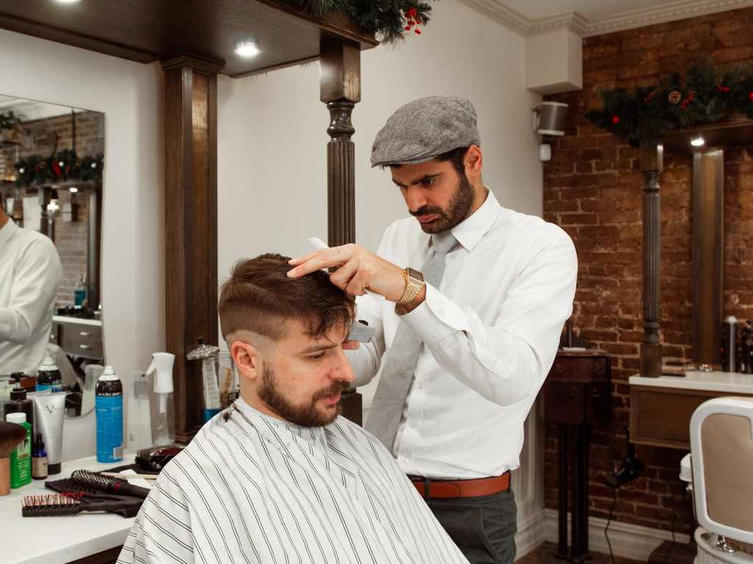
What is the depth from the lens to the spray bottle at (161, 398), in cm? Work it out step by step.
Opposite edges: (159, 351), (158, 446)
Actual size across the line of sight ≈ 27.8 cm
Size in the image = √((159 − 158)² + (446 − 351)²) = 95 px
Focal length ≈ 770 px
Depth = focal length × actual size ÷ size in the image = 770 × 27.8 ÷ 95 = 225.3 cm
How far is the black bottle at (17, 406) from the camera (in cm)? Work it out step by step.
Opposite edges: (13, 387), (34, 435)
Actual size across the line of sight ≈ 13.7 cm
Size in the image = √((34 − 13)² + (435 − 387)²) = 52 px
Depth = focal length × actual size ÷ size in the image = 770 × 13.7 ÷ 52 = 202.9 cm
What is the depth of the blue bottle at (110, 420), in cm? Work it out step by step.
Opposite edges: (109, 366), (108, 463)
Actual size across the line of sight ≈ 27.3 cm
Size in the image = √((109 − 108)² + (463 − 366)²) = 97 px
Depth = focal length × actual size ÷ size in the image = 770 × 27.3 ÷ 97 = 216.7 cm
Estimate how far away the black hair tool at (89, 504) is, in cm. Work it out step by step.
Opposite edges: (21, 505), (140, 505)
Actual size across the line of sight ≈ 27.0 cm
Size in the image = 140 − 21 = 119 px
Depth = focal length × actual size ÷ size in the image = 770 × 27.0 ÷ 119 = 174.7 cm
